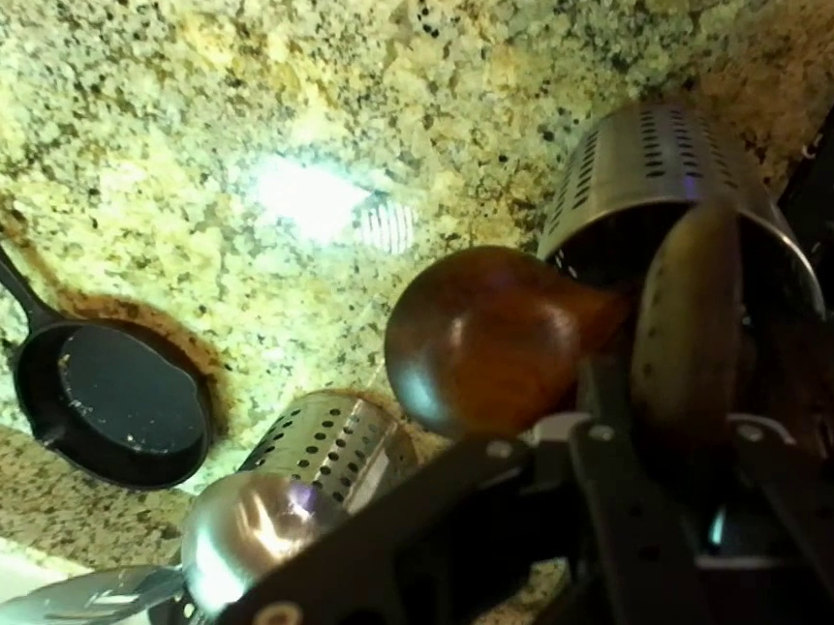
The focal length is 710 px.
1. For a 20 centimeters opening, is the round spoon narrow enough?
Yes
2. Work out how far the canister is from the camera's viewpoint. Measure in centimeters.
30.5 centimeters
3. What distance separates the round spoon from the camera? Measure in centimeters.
24.3 centimeters
